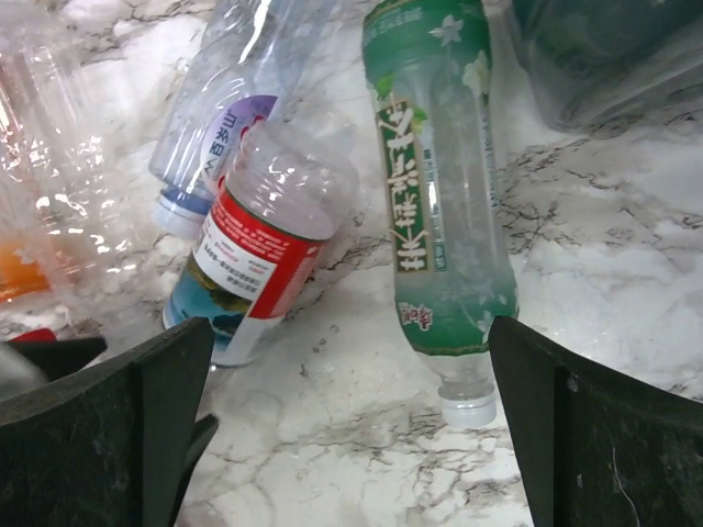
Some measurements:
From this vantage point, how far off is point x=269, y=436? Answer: around 32.8 centimeters
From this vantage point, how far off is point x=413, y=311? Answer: around 23.9 centimeters
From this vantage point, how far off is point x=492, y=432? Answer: around 29.3 centimeters
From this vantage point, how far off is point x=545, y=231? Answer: around 27.4 centimeters
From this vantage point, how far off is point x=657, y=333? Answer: around 26.5 centimeters
